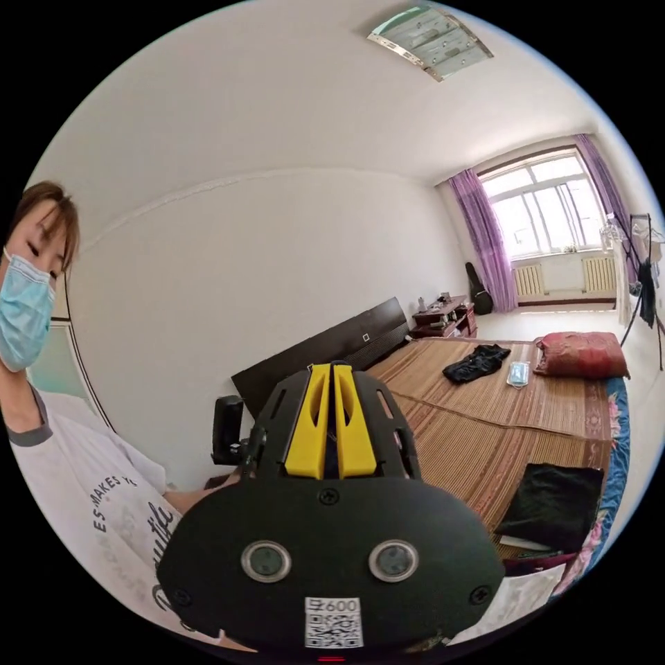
nearer item, the point at (339, 235) vs the point at (267, 311) = The point at (267, 311).
the point at (498, 328) camera depth = 2.94 metres.
more distant: the point at (173, 384) or the point at (401, 314) = The point at (401, 314).
